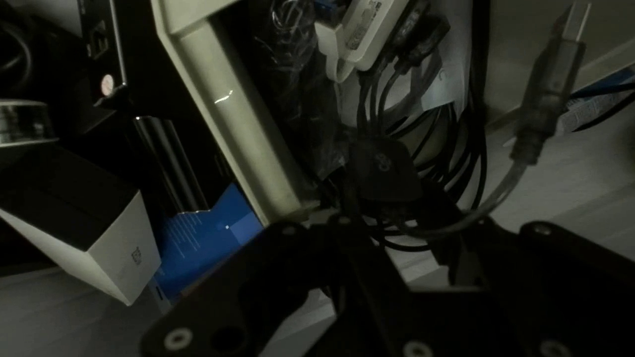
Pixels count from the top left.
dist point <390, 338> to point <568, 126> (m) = 0.362
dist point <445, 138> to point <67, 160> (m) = 0.321
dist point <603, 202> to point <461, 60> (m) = 0.253
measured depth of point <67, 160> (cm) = 20.9
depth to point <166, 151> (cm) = 24.5
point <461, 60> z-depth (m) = 0.310
